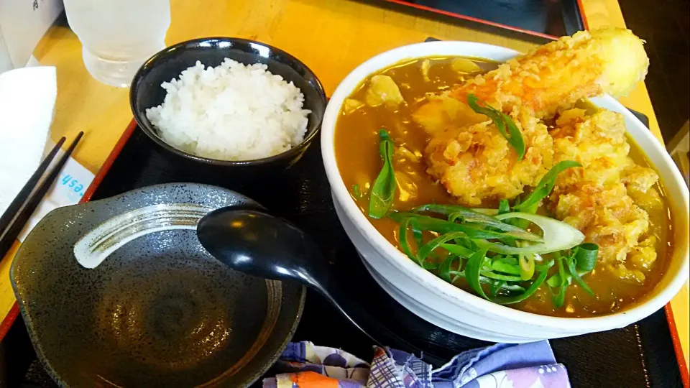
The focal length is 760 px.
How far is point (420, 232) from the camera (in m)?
0.410
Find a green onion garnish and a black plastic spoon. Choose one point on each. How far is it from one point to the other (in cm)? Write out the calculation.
Green onion garnish: at (383, 179), depth ~ 42.1 cm
Black plastic spoon: at (271, 251), depth ~ 42.3 cm
Gap in the image plane ~ 7.4 cm
Depth gap = 42.3 - 42.1 = 0.2 cm
Straight-line distance = sqrt(gap in the image plane**2 + depth gap**2) = sqrt(7.4**2 + 0.2**2) = 7.4 cm
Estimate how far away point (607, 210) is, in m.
0.423
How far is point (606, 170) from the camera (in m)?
0.434
